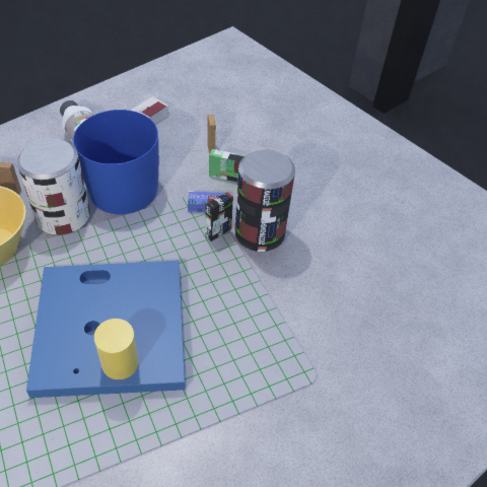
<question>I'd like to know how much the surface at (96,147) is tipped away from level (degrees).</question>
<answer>86</answer>
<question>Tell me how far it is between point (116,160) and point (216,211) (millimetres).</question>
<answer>205</answer>
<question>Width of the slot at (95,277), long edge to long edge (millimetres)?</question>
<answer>21</answer>
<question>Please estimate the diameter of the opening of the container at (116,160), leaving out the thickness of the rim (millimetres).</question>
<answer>108</answer>
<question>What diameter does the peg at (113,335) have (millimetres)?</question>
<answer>40</answer>
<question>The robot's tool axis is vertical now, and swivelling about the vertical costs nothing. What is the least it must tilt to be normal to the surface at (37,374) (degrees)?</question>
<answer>0</answer>
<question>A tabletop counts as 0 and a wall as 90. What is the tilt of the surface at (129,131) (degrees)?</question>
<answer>87</answer>
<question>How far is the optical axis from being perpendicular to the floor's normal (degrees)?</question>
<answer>50</answer>
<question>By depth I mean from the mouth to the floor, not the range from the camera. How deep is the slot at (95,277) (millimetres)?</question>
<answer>13</answer>
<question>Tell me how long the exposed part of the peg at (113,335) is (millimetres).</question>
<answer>57</answer>
